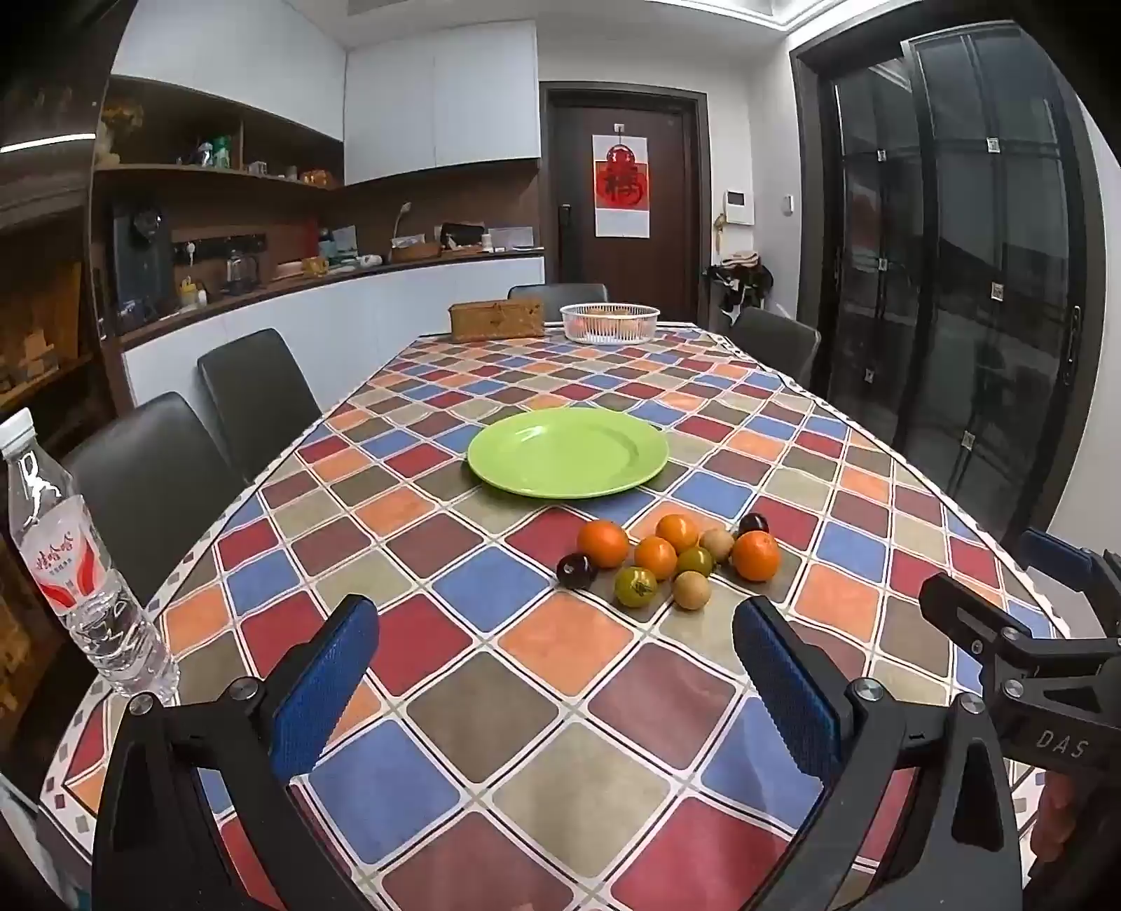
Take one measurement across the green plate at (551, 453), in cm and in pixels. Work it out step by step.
Actual size ≈ 21.8 cm
Edges: (467, 453), (668, 453)
Apparent size = 668 - 467 = 201 px
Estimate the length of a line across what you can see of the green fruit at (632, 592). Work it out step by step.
Actual size ≈ 2.9 cm
Edges: (628, 607), (641, 566)
Apparent size = √((641 - 628)² + (607 - 566)²) = 43 px
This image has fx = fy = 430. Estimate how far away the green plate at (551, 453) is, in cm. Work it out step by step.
Depth = focal length · actual size / apparent size = 430 · 21.8 / 201 = 46.6 cm
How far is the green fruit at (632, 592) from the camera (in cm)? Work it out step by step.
Depth = focal length · actual size / apparent size = 430 · 2.9 / 43 = 29.0 cm
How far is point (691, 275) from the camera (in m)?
2.381
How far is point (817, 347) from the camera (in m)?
0.725
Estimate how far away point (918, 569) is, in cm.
28.7
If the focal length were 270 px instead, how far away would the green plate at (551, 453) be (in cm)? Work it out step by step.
Depth = focal length · actual size / apparent size = 270 · 21.8 / 201 = 29.3 cm
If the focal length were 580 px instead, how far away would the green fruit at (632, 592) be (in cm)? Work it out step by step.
Depth = focal length · actual size / apparent size = 580 · 2.9 / 43 = 39.1 cm
